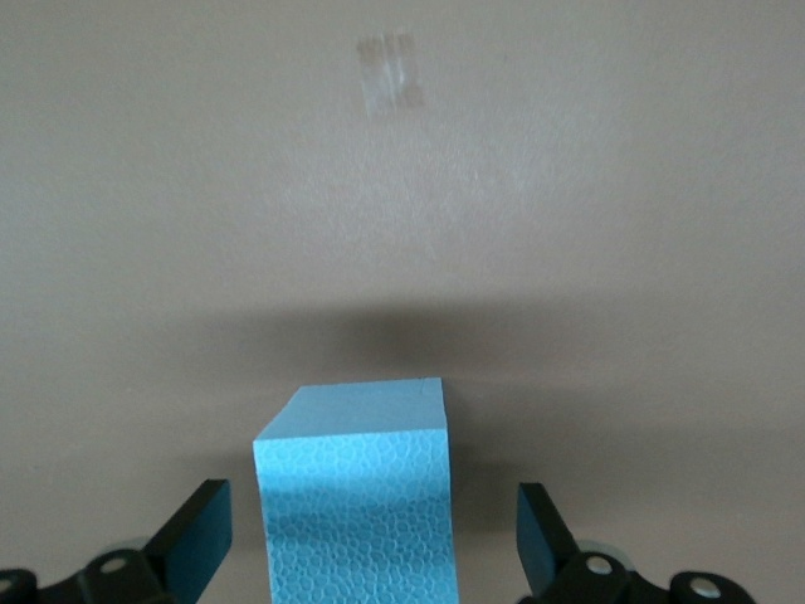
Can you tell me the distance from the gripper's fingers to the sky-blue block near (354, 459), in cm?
About 3.3 cm

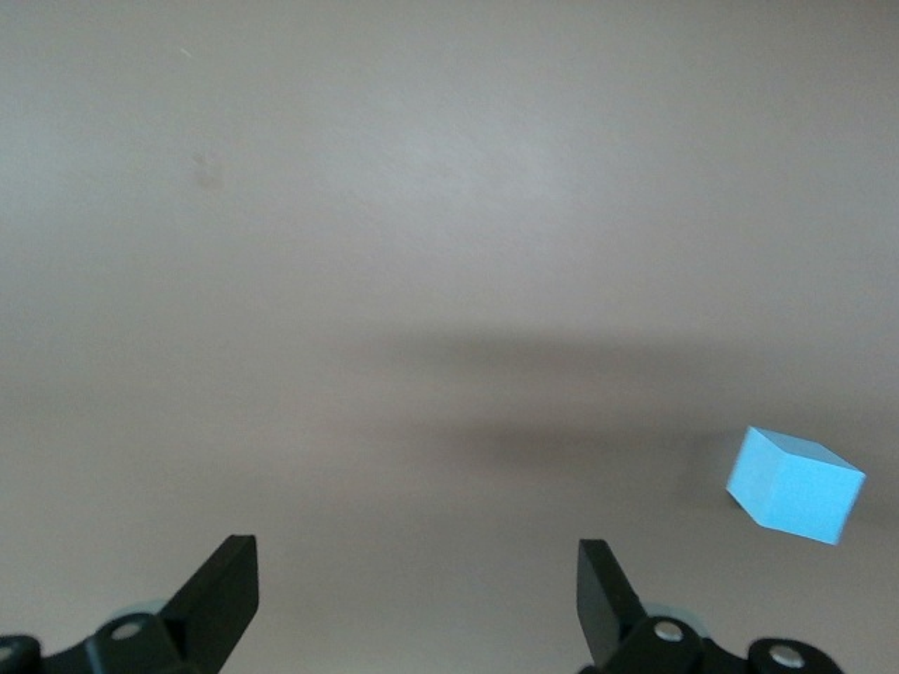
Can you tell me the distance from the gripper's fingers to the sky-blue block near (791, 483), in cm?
About 34.8 cm

